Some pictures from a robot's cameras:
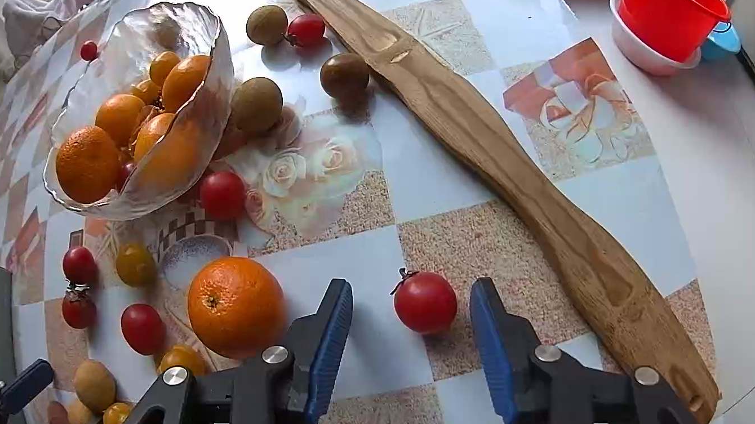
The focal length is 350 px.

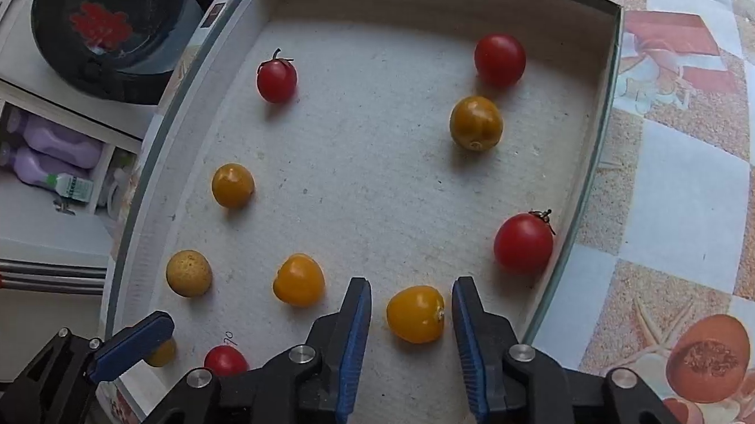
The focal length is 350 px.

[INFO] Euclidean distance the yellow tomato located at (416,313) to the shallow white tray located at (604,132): 8.9 centimetres
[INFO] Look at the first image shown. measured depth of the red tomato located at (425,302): 11.0 centimetres
